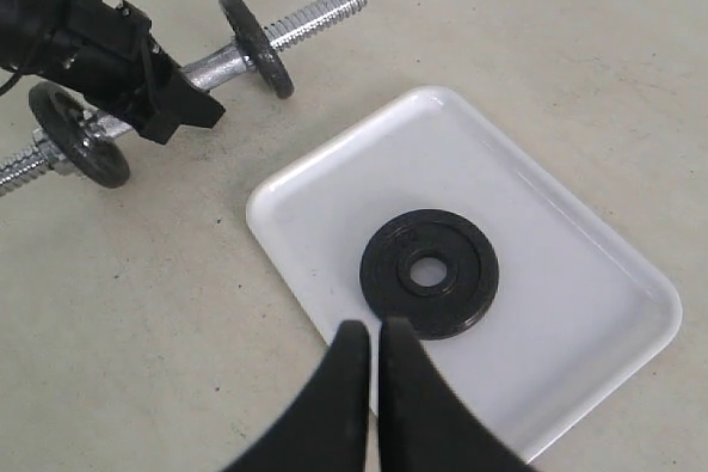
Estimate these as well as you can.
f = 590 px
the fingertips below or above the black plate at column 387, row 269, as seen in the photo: below
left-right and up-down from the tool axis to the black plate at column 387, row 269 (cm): 0.8 to the right, 10.7 down
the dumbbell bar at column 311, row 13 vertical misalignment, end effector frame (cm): 5.0 up
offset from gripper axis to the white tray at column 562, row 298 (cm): 12.1 to the right, 11.9 down
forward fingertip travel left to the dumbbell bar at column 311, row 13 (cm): 36.9
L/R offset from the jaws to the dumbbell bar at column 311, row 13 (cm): 4.8 to the left
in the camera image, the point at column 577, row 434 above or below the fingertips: below
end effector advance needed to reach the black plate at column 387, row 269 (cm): 25.0
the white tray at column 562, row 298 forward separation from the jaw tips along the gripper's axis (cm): 23.3
